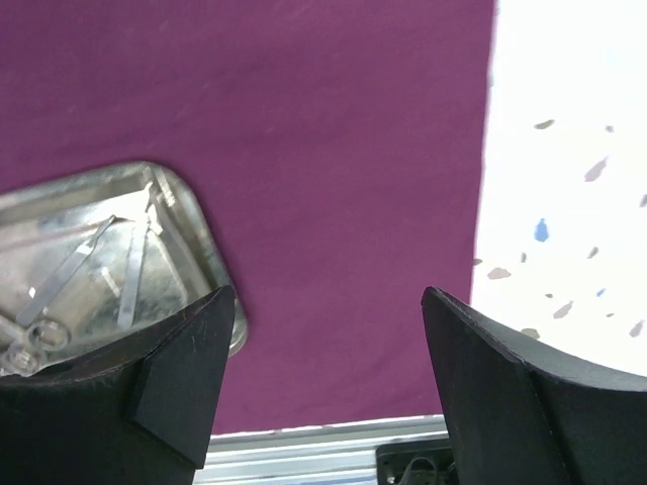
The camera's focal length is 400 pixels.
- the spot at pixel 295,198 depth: 26.4 cm
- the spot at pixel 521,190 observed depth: 27.3 cm
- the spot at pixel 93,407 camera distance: 6.1 cm
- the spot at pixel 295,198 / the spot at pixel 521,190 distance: 15.5 cm
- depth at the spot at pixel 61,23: 21.1 cm
